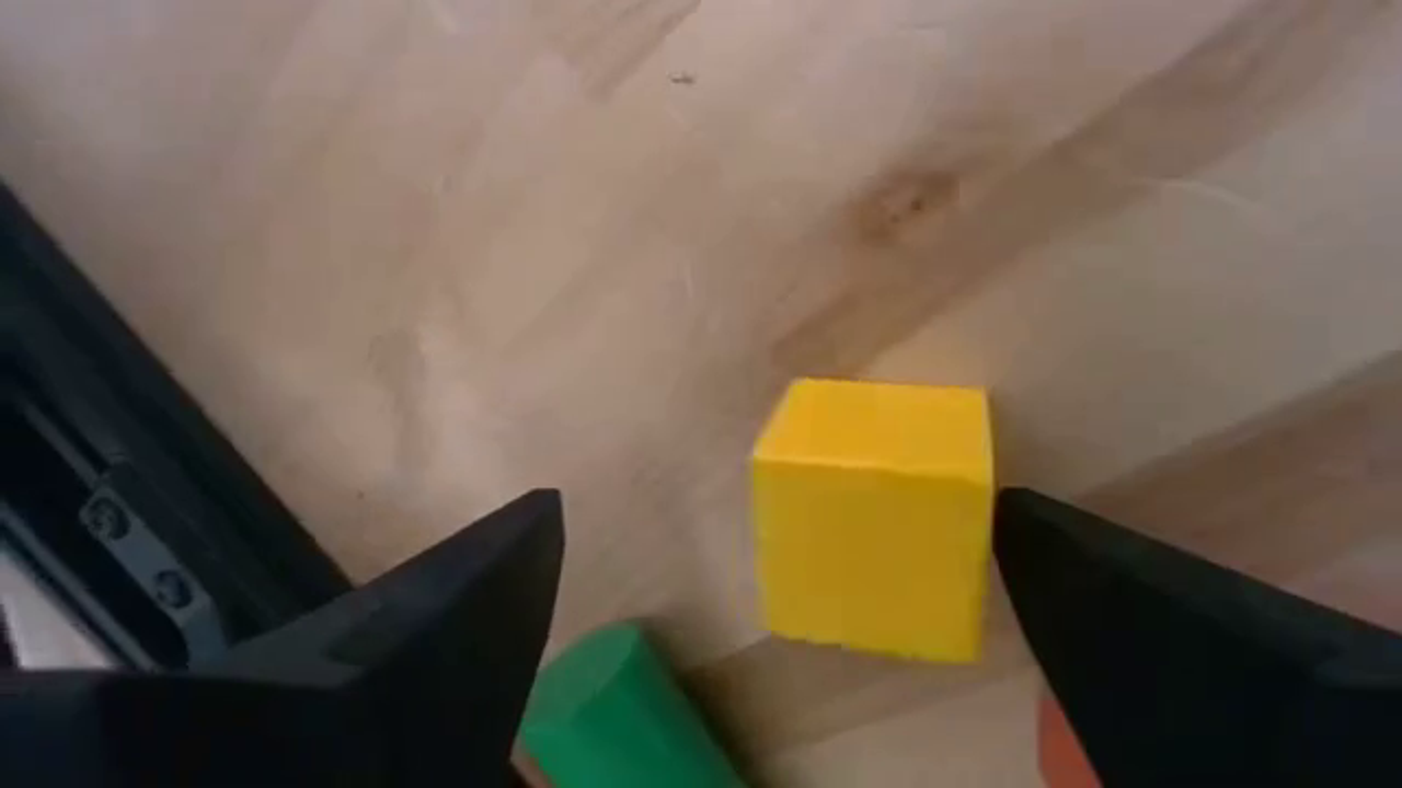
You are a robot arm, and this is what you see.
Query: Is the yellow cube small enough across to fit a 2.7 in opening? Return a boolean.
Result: True
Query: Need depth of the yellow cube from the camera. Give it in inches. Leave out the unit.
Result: 3.5
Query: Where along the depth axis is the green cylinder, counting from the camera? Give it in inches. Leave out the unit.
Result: 5.1
